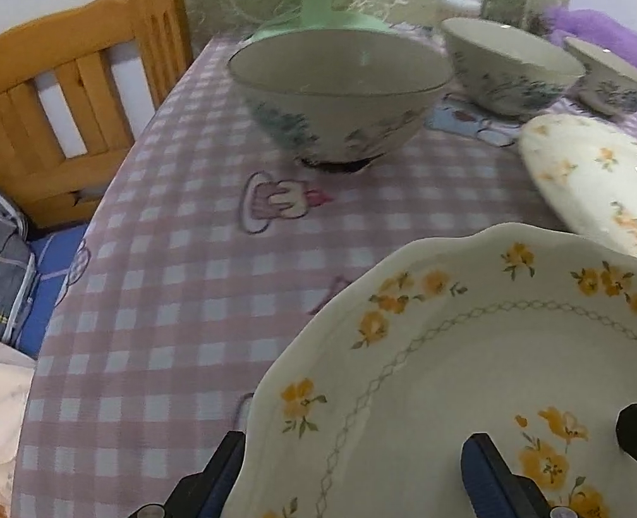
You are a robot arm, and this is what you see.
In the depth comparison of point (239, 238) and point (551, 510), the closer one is point (551, 510).
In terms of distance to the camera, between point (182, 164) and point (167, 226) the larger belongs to point (182, 164).
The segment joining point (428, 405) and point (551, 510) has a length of 6cm.
